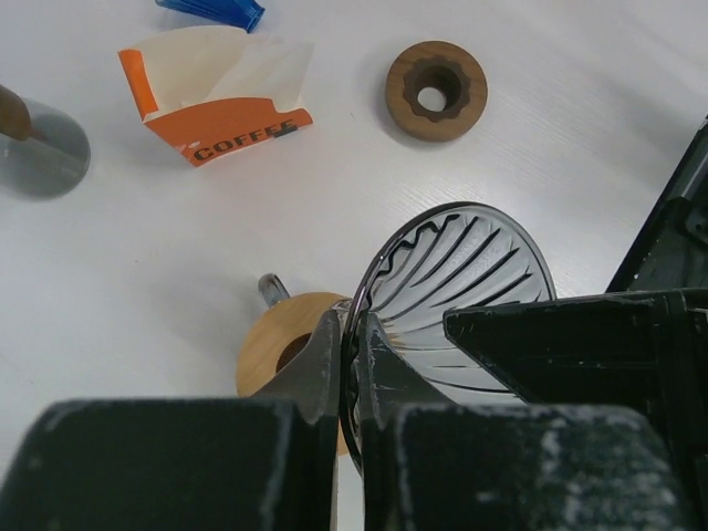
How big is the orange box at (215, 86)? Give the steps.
Physical size ≈ 14.4 cm
Edge pixels: (139, 114), (311, 52)
Size in pixels = √((311 − 139)² + (114 − 52)²) = 183 px
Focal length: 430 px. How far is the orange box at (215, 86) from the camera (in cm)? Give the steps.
Distance = focal length × physical size ÷ size in pixels = 430 × 14.4 ÷ 183 = 33.8 cm
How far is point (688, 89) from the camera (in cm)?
45.5
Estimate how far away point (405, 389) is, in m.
0.08
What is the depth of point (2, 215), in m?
0.42
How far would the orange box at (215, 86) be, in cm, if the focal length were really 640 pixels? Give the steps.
Distance = focal length × physical size ÷ size in pixels = 640 × 14.4 ÷ 183 = 50.4 cm
